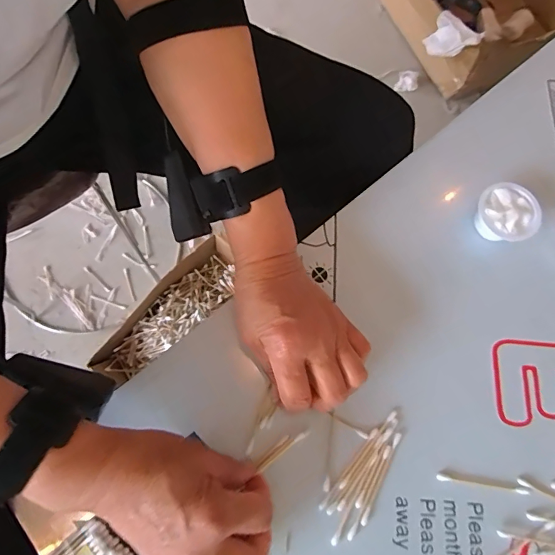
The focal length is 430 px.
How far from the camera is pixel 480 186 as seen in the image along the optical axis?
42.9 cm

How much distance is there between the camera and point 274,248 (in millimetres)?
326

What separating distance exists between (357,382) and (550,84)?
399mm

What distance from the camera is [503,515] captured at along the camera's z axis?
33.4 cm

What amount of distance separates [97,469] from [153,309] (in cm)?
54.1

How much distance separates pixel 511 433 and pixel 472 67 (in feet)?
2.587

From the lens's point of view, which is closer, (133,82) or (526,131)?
(133,82)

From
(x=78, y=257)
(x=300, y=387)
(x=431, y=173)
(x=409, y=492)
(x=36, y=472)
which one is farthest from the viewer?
(x=78, y=257)

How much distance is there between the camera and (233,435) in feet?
1.102

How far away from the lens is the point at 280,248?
33.0 centimetres

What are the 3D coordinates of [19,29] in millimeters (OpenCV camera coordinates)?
(-119, -115, 190)

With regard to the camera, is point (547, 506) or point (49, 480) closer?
point (49, 480)

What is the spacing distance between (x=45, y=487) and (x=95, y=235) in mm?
671

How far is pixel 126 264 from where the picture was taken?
2.703ft

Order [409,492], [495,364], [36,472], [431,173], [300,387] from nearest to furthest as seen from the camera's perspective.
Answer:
[36,472] → [300,387] → [409,492] → [495,364] → [431,173]

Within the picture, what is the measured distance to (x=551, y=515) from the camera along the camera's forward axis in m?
0.334

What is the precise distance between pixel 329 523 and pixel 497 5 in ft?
4.028

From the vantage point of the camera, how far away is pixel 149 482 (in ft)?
0.829

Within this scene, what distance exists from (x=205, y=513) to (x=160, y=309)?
0.548m

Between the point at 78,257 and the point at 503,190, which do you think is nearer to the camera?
the point at 503,190

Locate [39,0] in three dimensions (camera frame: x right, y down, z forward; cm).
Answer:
(-10.9, -12.7, 18.9)

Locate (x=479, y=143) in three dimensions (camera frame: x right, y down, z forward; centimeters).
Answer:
(20.8, -13.9, 44.5)

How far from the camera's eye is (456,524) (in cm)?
33.2
